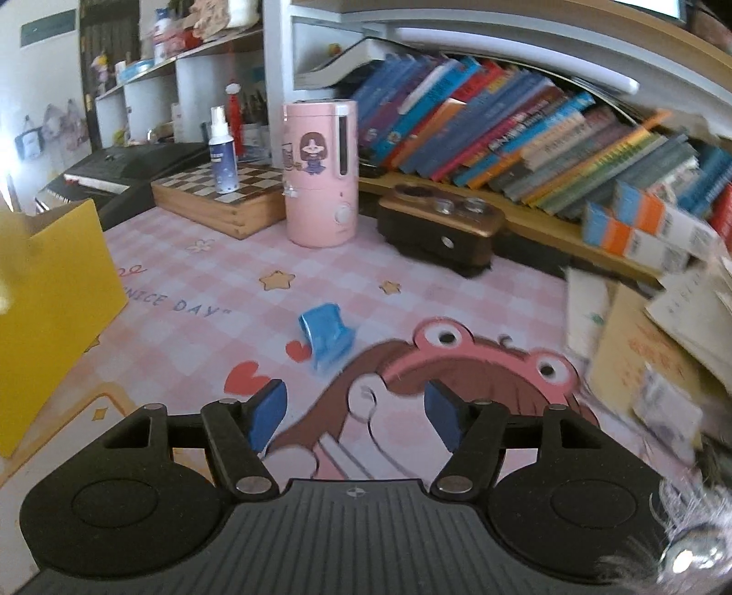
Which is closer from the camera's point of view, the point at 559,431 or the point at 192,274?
the point at 559,431

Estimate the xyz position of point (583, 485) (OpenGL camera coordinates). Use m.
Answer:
(0.044, -0.035, -0.048)

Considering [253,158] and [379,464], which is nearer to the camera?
[379,464]

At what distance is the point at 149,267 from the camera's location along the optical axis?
1.169ft

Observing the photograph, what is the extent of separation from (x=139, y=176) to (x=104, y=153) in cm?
65.0

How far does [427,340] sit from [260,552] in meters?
0.236

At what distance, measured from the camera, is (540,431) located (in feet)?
0.245

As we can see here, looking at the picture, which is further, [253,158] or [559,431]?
[253,158]

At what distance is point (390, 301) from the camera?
0.304 meters

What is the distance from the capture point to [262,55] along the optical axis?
2.398 ft

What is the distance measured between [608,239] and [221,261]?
44.9cm

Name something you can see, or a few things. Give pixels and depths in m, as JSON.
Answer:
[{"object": "mat", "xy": [182, 274], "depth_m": 0.343}, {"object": "spray bottle", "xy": [222, 151], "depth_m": 0.378}, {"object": "pink humidifier", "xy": [320, 173], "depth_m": 0.330}, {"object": "chessboard box", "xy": [220, 197], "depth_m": 0.404}, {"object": "brown wooden box", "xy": [439, 228], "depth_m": 0.329}]

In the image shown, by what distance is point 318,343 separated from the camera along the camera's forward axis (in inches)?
9.45

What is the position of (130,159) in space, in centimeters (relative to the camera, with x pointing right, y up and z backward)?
(-60.0, 38.8, -71.2)

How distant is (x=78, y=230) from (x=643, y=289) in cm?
58.0

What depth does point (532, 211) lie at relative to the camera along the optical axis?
0.395 m

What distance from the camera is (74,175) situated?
0.782 meters

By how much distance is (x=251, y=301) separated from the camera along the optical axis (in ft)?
0.996
